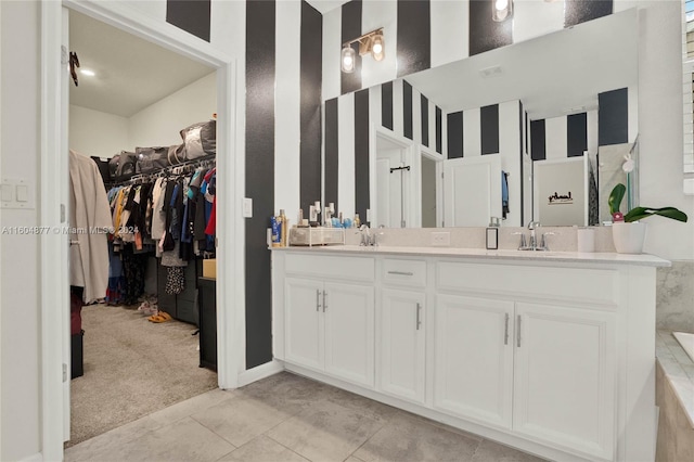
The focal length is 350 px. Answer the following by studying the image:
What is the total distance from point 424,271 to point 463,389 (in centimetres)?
58

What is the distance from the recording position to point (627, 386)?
1.29 meters

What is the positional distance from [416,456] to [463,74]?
86.6 inches

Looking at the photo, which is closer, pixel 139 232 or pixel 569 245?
pixel 569 245

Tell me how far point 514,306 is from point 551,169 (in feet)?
3.02

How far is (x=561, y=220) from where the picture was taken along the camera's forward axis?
193 cm

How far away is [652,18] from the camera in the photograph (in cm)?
168

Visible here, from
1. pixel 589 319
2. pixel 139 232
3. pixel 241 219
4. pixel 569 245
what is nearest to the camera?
pixel 589 319

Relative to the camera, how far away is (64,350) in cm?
160

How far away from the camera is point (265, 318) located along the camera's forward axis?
2.45m

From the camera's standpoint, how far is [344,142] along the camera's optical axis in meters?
2.85

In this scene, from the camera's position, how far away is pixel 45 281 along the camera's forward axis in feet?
4.87

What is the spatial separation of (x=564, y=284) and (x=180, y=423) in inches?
78.0

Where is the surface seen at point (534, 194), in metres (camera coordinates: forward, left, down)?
(2.01, -1.09, -0.21)

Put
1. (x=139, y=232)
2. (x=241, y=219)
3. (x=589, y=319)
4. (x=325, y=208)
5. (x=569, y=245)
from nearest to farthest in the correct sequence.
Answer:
(x=589, y=319)
(x=569, y=245)
(x=241, y=219)
(x=325, y=208)
(x=139, y=232)

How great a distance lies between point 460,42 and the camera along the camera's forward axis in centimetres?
226

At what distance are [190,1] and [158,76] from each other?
257 centimetres

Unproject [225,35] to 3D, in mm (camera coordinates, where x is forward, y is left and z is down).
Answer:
(2230, 788, -1265)

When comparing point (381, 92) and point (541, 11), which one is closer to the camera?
point (541, 11)

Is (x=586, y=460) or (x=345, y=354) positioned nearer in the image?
(x=586, y=460)

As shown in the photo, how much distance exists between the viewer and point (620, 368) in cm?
130

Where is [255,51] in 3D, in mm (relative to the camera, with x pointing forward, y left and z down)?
(2420, 643, -1258)

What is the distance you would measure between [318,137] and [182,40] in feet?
4.02
